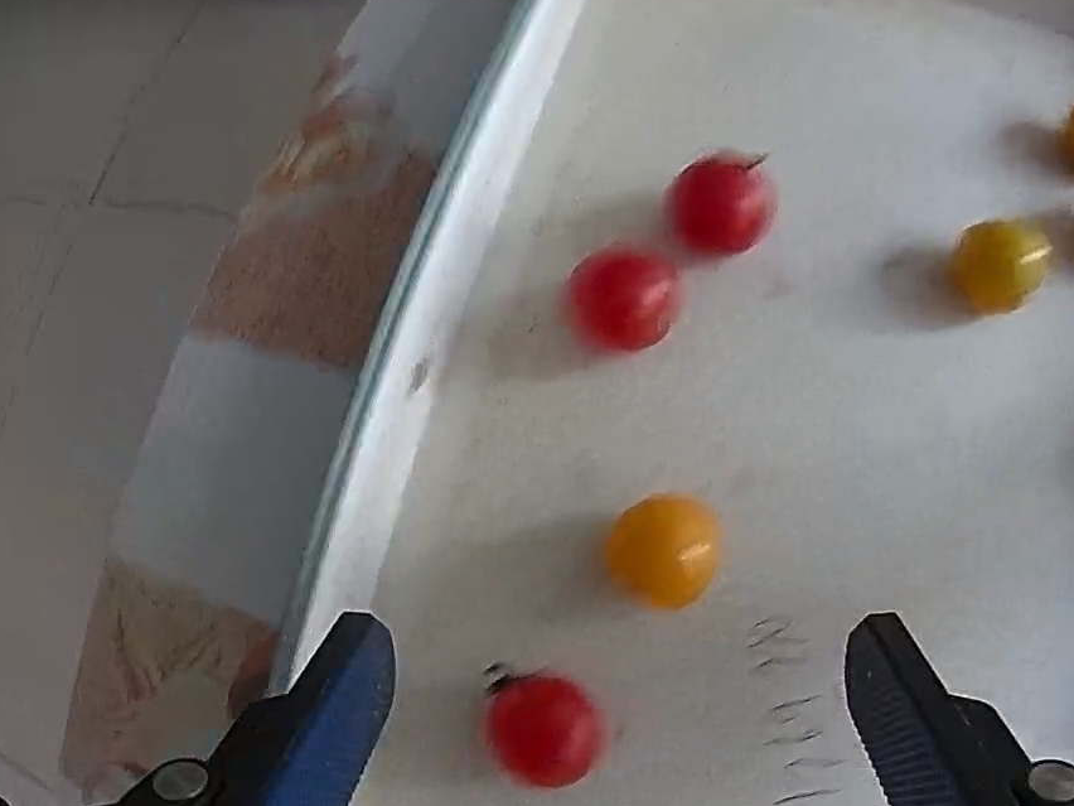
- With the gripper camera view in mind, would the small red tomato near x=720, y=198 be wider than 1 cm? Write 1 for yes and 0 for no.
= 1
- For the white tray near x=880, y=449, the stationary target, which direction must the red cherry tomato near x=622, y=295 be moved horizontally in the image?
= right
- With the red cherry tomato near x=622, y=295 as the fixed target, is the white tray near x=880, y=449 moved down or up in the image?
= up
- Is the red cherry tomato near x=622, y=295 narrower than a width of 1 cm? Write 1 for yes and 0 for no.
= 0
